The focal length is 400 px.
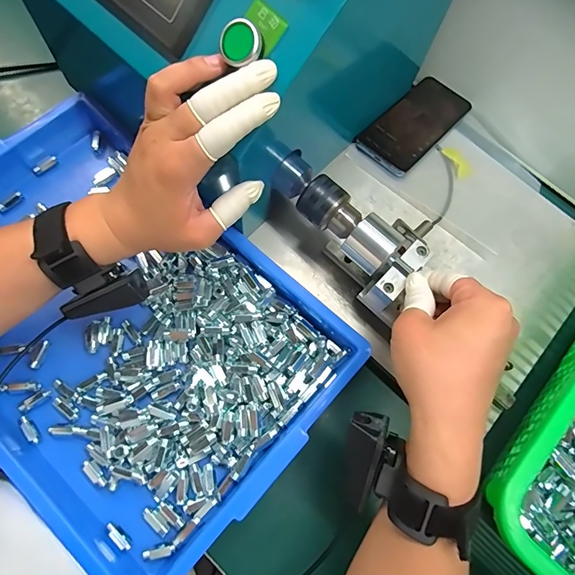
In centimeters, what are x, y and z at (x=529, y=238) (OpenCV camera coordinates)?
(27.4, -5.5, 44.9)

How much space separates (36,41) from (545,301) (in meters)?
0.714

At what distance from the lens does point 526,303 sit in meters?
0.428

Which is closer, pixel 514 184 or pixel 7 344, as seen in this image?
pixel 7 344

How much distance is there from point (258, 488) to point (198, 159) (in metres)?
0.265

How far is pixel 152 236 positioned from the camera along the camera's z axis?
0.306 meters

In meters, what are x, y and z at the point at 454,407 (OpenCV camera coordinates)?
(0.106, 0.075, 0.250)

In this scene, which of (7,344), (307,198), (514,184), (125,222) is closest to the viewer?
(125,222)

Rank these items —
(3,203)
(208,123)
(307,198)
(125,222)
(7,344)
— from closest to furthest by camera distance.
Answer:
(208,123) < (125,222) < (307,198) < (7,344) < (3,203)

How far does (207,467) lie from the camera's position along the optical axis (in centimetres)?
36.1

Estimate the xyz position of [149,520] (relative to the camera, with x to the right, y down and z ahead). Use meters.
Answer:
(-0.119, 0.201, 0.342)

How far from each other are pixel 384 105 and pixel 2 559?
546 millimetres

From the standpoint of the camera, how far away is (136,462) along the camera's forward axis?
13.94 inches

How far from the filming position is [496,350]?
10.14 inches

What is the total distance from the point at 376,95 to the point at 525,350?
1.076ft

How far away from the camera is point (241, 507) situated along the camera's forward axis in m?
0.326

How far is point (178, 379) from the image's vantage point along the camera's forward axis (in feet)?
1.265

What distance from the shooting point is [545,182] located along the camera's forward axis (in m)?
0.499

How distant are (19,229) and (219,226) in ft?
0.511

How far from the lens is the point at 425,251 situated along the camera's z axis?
351 millimetres

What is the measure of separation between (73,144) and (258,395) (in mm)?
361

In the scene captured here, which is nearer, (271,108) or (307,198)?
(271,108)

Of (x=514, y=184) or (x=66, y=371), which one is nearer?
(x=66, y=371)
